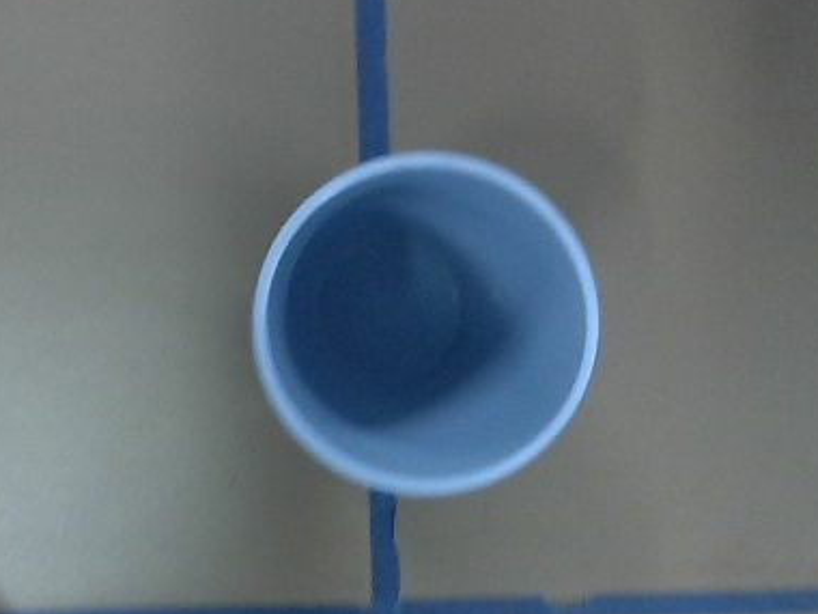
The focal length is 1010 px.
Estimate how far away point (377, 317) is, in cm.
33.5
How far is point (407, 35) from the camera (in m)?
0.32
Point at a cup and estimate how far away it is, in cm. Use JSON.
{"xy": [429, 296], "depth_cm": 33.3}
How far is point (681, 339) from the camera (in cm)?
33.6
